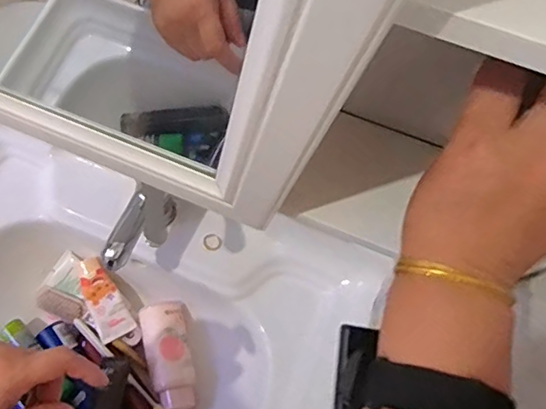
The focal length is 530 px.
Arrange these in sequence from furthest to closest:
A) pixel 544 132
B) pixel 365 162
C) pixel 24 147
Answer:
pixel 24 147 → pixel 365 162 → pixel 544 132

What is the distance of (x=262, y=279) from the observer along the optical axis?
71.9 cm

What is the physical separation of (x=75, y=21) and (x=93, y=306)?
445 mm

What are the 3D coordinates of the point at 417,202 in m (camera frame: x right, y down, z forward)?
(0.078, -0.002, 0.320)

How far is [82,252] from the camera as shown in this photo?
765 millimetres

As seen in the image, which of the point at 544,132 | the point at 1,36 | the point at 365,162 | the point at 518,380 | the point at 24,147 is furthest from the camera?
the point at 1,36

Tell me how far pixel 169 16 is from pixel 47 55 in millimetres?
366

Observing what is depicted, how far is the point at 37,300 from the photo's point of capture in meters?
0.743

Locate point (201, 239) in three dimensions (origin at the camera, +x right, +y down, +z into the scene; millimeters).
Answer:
(-97, 47, 700)

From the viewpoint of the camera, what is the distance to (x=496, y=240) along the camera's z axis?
304 mm

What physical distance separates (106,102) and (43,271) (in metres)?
0.285

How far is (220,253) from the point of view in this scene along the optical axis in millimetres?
708

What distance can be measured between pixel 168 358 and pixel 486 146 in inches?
21.53

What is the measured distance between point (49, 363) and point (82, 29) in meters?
0.593

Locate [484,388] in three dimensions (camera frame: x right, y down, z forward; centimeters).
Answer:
(9.7, 8.7, 28.2)

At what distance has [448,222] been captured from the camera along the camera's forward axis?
1.007 ft

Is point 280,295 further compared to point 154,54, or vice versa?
point 154,54

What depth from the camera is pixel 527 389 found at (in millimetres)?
367

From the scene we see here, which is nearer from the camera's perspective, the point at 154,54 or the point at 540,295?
the point at 540,295

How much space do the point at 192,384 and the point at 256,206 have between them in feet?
1.414

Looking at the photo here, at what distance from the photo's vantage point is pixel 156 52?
81.3 centimetres

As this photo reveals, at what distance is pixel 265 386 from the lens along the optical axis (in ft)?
2.273
